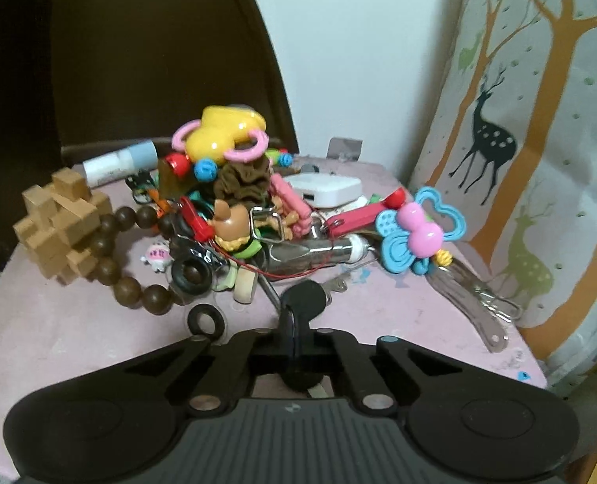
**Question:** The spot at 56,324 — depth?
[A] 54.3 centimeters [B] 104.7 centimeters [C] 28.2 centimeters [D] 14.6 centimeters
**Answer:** D

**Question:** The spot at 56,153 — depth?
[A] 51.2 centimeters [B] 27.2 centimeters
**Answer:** B

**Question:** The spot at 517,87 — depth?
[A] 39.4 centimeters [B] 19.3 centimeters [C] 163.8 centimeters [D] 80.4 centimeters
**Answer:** B

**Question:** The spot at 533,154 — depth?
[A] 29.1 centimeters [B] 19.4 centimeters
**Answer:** B

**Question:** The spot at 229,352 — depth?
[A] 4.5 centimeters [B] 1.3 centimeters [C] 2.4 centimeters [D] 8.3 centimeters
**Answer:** D

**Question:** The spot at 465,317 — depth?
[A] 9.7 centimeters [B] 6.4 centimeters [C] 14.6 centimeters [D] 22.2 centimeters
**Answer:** D

